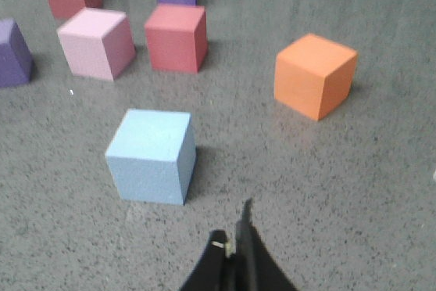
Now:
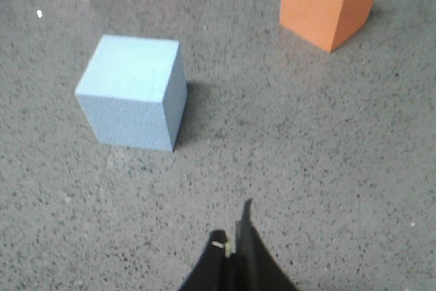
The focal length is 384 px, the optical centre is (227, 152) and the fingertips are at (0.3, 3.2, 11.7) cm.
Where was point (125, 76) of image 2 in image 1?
[146, 141]
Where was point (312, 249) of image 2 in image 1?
[306, 288]
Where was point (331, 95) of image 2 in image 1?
[320, 156]
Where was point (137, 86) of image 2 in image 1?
[156, 149]
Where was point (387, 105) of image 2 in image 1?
[368, 164]
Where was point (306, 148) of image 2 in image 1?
[299, 201]
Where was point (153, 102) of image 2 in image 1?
[169, 162]
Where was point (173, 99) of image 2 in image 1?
[185, 160]
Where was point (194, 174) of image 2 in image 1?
[202, 224]
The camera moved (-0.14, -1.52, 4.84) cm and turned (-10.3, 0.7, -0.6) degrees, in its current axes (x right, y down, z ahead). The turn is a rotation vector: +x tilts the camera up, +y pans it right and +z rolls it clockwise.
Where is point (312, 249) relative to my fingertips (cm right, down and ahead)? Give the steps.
Match in image 1: (306, 288)
Lens distortion: small
Corrected for the turn = (306, 288) rotated by (10.3, -0.7, 0.6) degrees = (297, 215)
Shift in y = 215 - 249 = -34 px
Pixels from centre = 215 - 152 = 63 px
Depth = (focal length * move down - pixels from centre * move ahead) / shift = (384 * (-1.52) - 63 * 4.84) / (-34) = (-583.68 - 304.92) / (-34) = -888.6 / (-34) = 26.1 cm
Right of the camera = (x - centre x) * depth / focal length = (312 - 227) * 26.1 / 384 = 5.8 cm
Down from the camera = (y - centre y) * depth / focal length = (249 - 152) * 26.1 / 384 = 6.6 cm
From the fingertips = (right, down, depth) - fingertips = (5.8, 6.6, 26.1) - (0.3, 3.2, 11.7) = (5.5, 3.4, 14.4) cm
Is that point where the fingertips would close? no
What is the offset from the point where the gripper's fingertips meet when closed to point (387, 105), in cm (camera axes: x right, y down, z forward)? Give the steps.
Match in image 1: (368, 164)
Lens distortion: small
Corrected for the turn = (368, 164) rotated by (10.3, -0.7, 0.6) degrees = (364, 96)
Shift in x = 364 - 387 = -23 px
Pixels from centre = 364 - 227 = 137 px
Depth = (focal length * move right - pixels from centre * move ahead) / shift = (384 * (-0.14) - 137 * 4.84) / (-23) = (-53.76 - 663.08) / (-23) = -716.84 / (-23) = 31.2 cm
Right of the camera = (x - centre x) * depth / focal length = (387 - 227) * 31.2 / 384 = 13.0 cm
Down from the camera = (y - centre y) * depth / focal length = (105 - 152) * 31.2 / 384 = -3.8 cm
From the fingertips = (right, down, depth) - fingertips = (13.0, -3.8, 31.2) - (0.3, 3.2, 11.7) = (12.7, -7.0, 19.5) cm
Is that point where the fingertips would close? no
